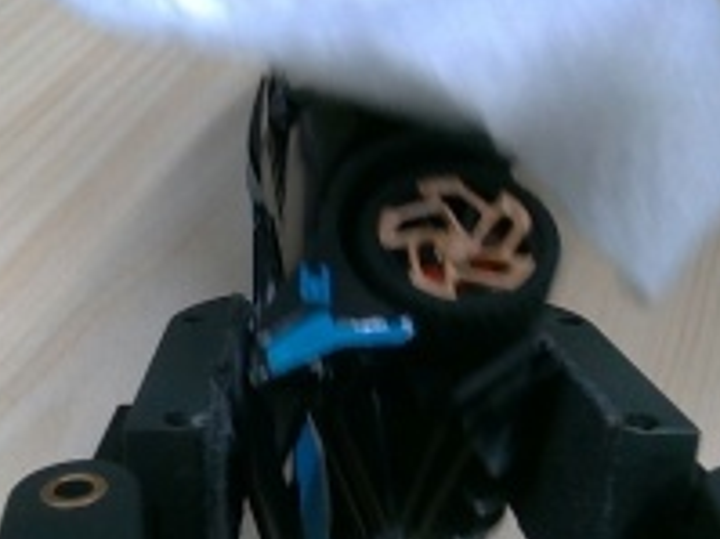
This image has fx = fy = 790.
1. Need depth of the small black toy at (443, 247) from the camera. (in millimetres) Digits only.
80
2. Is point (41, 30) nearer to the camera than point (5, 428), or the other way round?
point (5, 428)
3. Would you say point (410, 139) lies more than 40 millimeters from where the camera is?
Yes.
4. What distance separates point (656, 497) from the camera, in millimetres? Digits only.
72
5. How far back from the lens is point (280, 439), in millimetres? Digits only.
84
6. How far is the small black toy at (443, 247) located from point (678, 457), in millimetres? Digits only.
29
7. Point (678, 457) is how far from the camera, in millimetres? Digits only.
71
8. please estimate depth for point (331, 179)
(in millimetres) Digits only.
85
